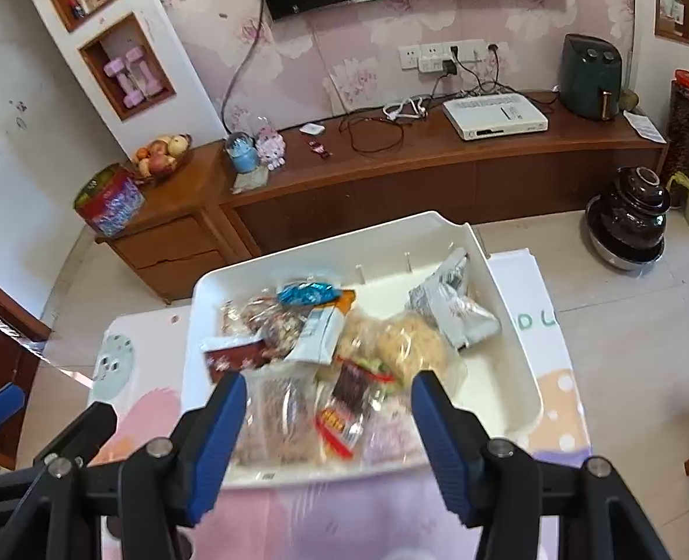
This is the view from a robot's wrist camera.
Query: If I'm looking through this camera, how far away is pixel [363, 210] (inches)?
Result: Approximately 49.1 in
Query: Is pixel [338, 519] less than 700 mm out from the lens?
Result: Yes
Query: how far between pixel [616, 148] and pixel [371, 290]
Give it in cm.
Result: Approximately 118.6 cm
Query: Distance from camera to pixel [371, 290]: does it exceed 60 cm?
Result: No
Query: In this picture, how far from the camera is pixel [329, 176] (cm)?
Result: Approximately 111.3 cm
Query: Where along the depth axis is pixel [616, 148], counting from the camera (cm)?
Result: Approximately 95.0 cm
